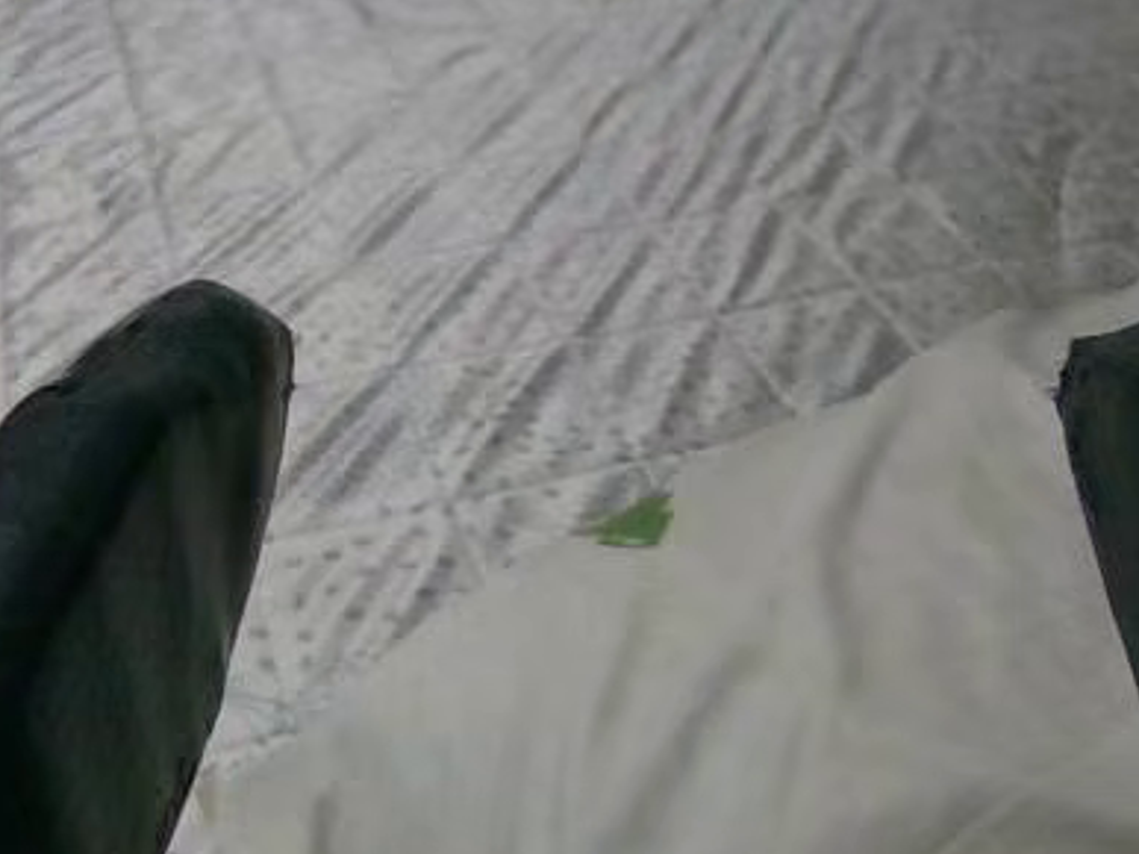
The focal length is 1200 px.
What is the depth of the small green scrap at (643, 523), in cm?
43.8
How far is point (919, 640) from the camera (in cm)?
34.0
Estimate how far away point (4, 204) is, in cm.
76.0
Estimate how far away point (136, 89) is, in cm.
87.9
